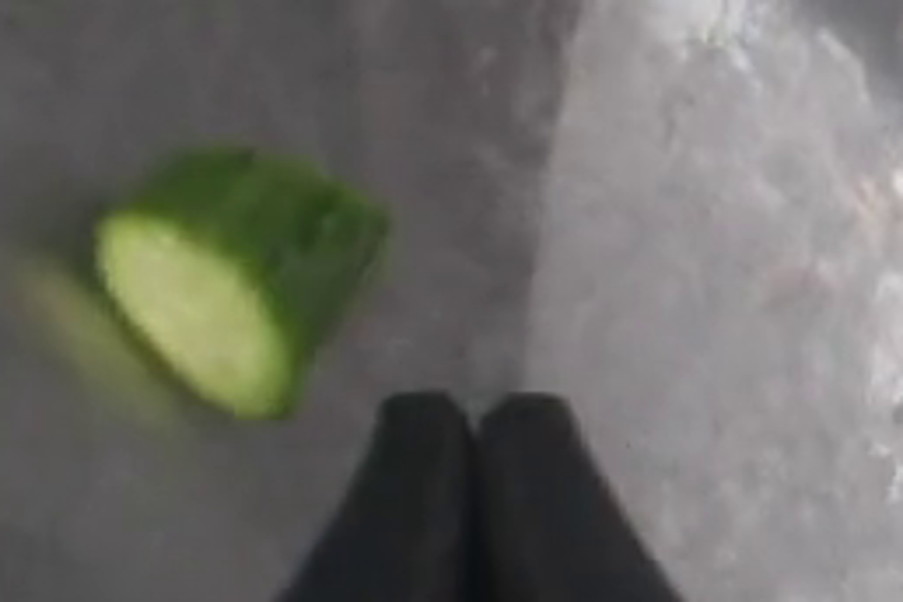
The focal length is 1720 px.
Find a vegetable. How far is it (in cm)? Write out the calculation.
Pixel: (236, 260)
Edges: (124, 203), (335, 328)
Span in the image = √((335 - 124)² + (328 - 203)²) = 245 px
Physical span ≈ 2.2 cm
Depth = focal length × physical span / span in the image = 1720 × 2.2 / 245 = 15.4 cm
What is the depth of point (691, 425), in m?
0.20
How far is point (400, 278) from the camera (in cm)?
18.4
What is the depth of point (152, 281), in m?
0.15
